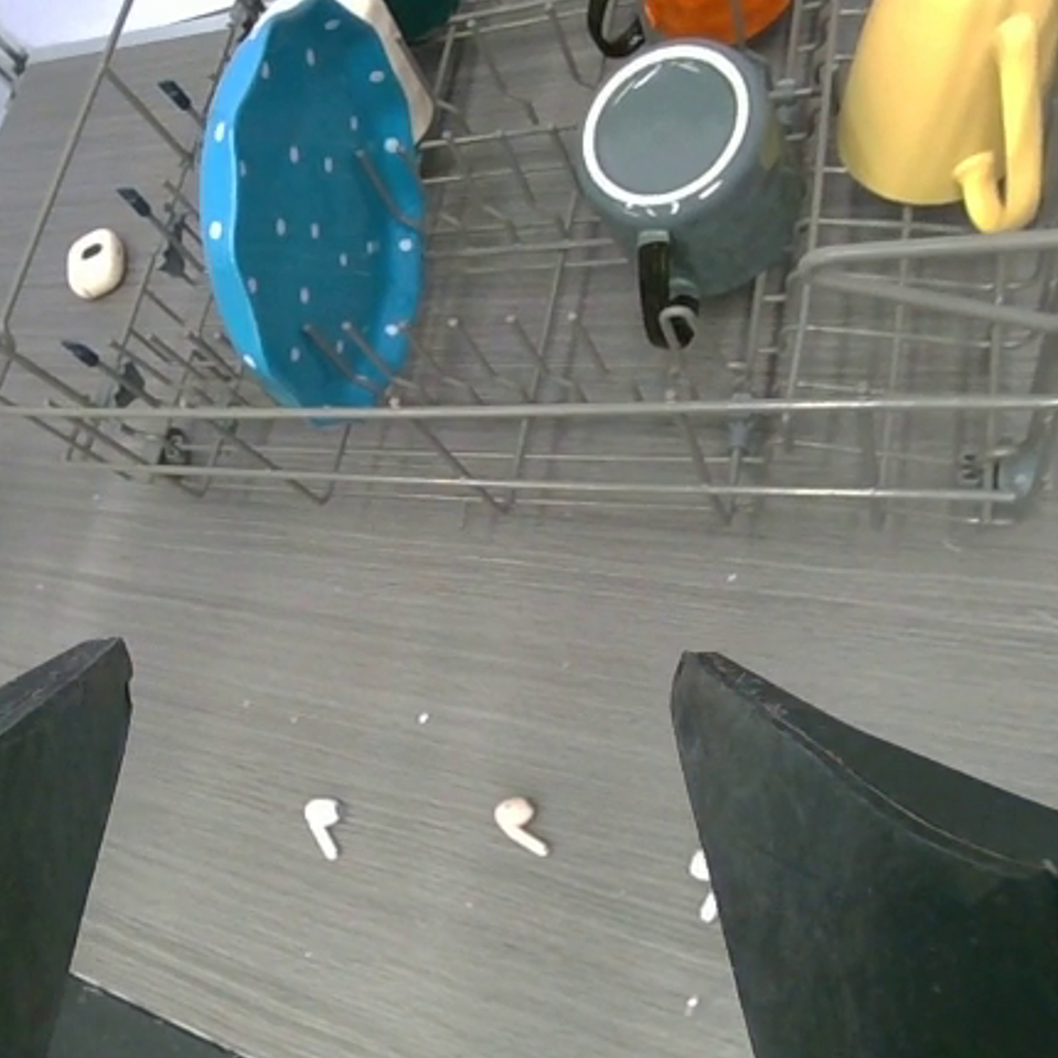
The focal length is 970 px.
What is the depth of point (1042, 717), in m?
0.392
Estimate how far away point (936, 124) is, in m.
0.394
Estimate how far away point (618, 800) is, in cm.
45.3
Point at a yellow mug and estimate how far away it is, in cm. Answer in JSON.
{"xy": [960, 43], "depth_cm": 36.2}
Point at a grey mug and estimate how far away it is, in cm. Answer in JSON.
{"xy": [687, 171], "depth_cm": 39.9}
